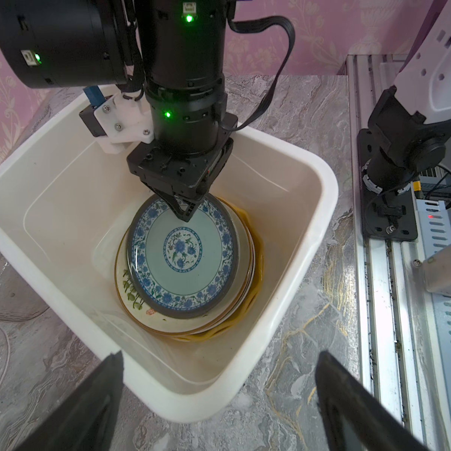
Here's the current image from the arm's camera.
How far forward of the tool tip is the plate at [182, 257], along the tool axis? Reply in plain English.
The plate at [182, 257] lies ahead of the gripper tips, along the gripper axis, by 22.0 cm.
How far does the arm still need to advance before the fingertips are even with the white plastic bin at [57, 204]? Reply in plain English.
For the fingertips to be even with the white plastic bin at [57, 204], the arm must advance 25.7 cm.
Is the plate at [182, 257] right of the gripper or left of it? Reply in plain English.
The plate at [182, 257] is positioned to the gripper's left.
Is the white plastic bin at [57, 204] on the gripper's right or left side? Reply in plain English.
The side of the gripper that the white plastic bin at [57, 204] is on is the left.
